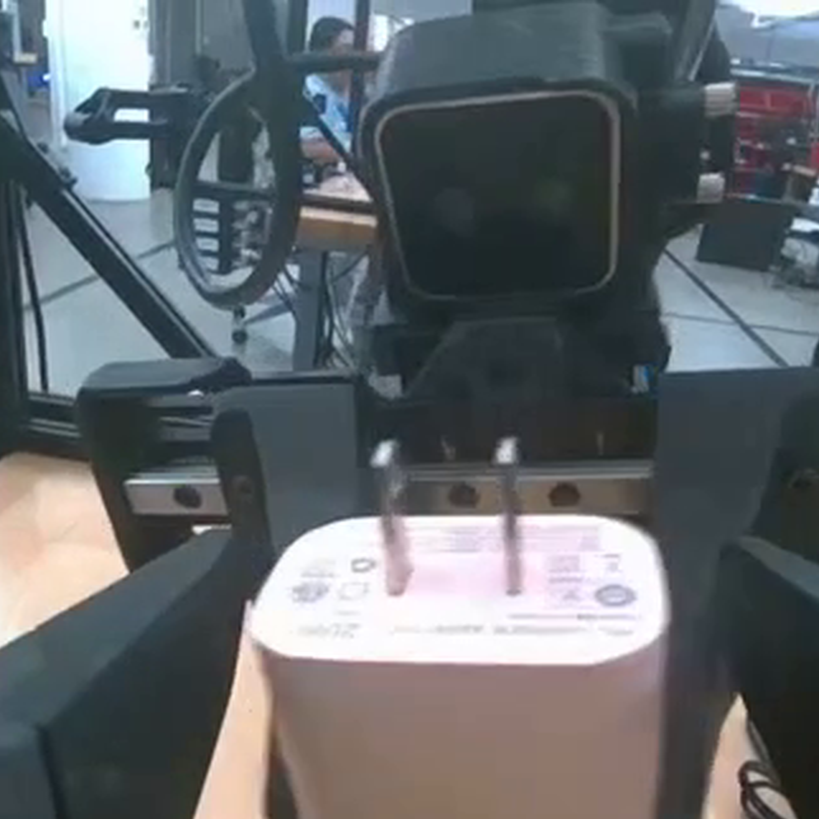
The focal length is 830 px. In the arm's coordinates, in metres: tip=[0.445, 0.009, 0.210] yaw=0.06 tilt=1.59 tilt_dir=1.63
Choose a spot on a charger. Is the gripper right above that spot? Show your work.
Charger: at (461, 675)
Spot straight below the gripper: (492, 597)
Gap right in the image ≈ -0.007 m
Gap up in the image ≈ -0.027 m
Image right, in the arm's axes = (cos(yaw), sin(yaw)) = (cos(0.06), sin(0.06)) = (0.998, 0.060)
Image up, in the arm's axes = (-sin(yaw), cos(yaw)) = (-0.060, 0.998)
Move = gap right * image right + gap up * image up = -0.007 * (0.998, 0.060) + (-0.027) * (-0.060, 0.998) = (-0.005, -0.027) m
Target = tip + move = (0.445, 0.009) + (-0.005, -0.027) = (0.440, -0.018) m
Distance to move = sqrt((-0.005)^2 + (-0.027)^2) = 0.027 m
Lined up (within 0.02 m)? 0.027 >= 0.02, so no
